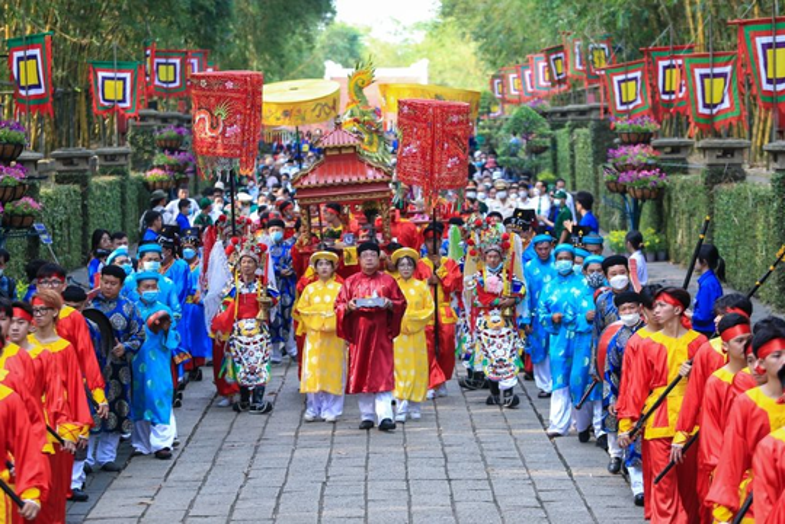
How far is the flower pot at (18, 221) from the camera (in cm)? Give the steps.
Endpoints: (2, 220), (34, 222)
Real size: about 36.8 cm
Apparent size = sqrt((34 - 2)^2 + (222 - 220)^2) = 32 px
Focal length: about 1530 px
Depth = focal length * real size / apparent size = 1530 * 36.8 / 32 = 1759.5 cm
